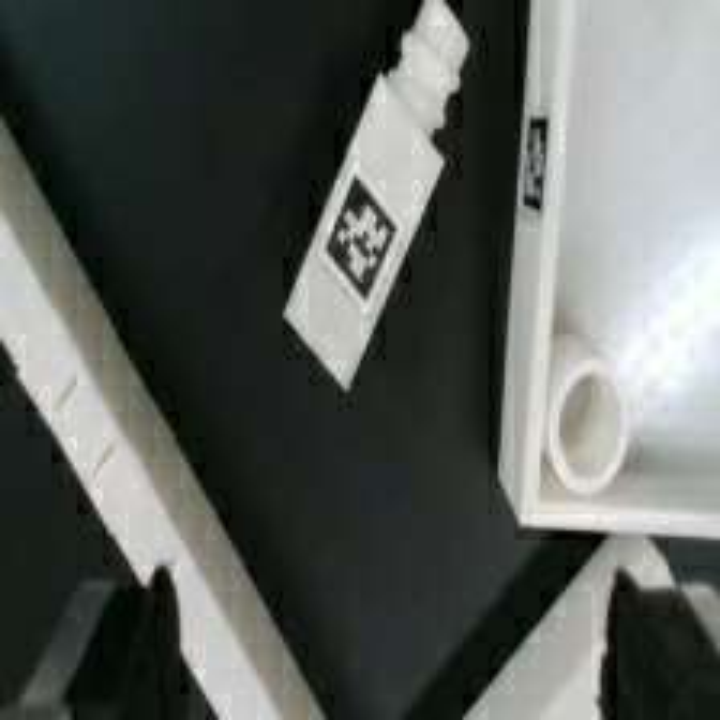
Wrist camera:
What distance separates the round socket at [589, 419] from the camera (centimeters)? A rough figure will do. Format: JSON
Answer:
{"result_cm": 23}
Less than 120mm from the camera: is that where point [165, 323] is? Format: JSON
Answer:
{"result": false}
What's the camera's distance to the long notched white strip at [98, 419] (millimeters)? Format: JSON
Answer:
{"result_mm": 199}
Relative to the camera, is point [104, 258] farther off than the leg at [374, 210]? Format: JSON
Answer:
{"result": true}
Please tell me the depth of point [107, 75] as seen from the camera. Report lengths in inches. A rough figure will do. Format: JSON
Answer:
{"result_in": 8}
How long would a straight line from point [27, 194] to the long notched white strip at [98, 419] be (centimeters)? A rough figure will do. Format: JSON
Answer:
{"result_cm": 6}
